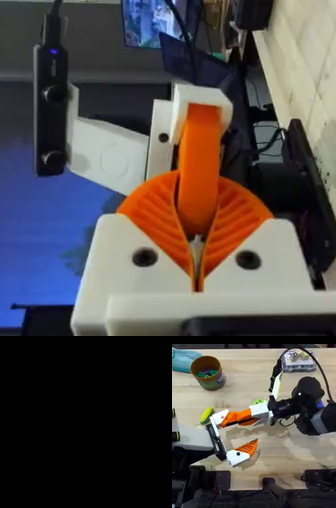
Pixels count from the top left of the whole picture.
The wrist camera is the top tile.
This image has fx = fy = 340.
- point (98,181) z distance from camera (feet): 1
- far object point (23,216) vs point (39,46): point (23,216)
- depth to point (144,96) (feet): 9
- Euclidean distance point (331,146) to point (82,18) (feet): 8
- Distance (point (23,216), point (98,181)) (feet): 7
- distant one of point (82,18), point (331,146): point (82,18)
- point (22,61) observed depth (feet): 9
- est. distance point (144,96) to point (22,61) (feet): 3
